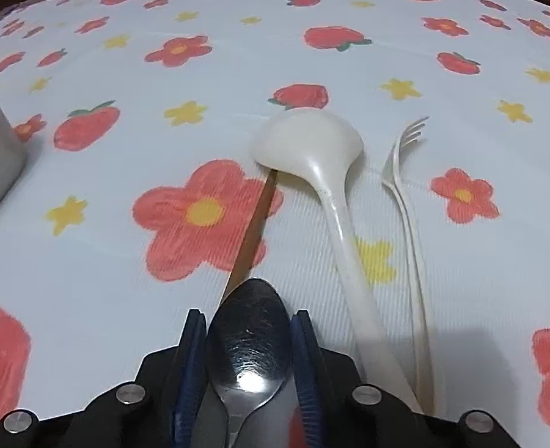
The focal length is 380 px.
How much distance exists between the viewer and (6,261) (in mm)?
158

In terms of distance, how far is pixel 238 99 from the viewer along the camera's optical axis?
22.3 cm

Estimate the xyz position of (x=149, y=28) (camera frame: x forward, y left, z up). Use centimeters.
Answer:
(32.4, 12.2, 19.5)

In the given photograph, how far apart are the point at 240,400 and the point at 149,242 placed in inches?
3.25

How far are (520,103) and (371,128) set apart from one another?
4.93 inches

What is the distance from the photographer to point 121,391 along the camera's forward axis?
7.6 centimetres

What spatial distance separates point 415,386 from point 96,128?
0.23 metres

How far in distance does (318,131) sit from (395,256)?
6.5cm

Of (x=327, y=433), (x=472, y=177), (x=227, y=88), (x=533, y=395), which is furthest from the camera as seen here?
(x=227, y=88)

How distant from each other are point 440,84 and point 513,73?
8.4cm

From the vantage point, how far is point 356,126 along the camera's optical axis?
200 millimetres

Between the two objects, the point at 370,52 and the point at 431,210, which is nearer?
the point at 431,210

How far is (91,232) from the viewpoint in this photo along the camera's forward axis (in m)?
0.17

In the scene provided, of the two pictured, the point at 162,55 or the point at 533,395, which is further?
the point at 162,55

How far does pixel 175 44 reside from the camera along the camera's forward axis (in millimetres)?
289

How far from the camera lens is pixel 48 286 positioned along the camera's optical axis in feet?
0.49

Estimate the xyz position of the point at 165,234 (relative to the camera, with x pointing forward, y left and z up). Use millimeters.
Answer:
(162, 49, -5)

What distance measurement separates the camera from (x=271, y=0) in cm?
34.3

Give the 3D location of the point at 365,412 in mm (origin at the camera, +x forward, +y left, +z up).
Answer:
(73, -20, -41)

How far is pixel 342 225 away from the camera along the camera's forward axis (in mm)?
152

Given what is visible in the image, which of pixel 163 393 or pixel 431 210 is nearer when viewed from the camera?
pixel 163 393

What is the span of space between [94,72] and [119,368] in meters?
0.26

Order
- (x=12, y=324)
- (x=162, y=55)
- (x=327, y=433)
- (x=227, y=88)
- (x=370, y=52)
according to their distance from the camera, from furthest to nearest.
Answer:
(x=162, y=55)
(x=370, y=52)
(x=227, y=88)
(x=12, y=324)
(x=327, y=433)
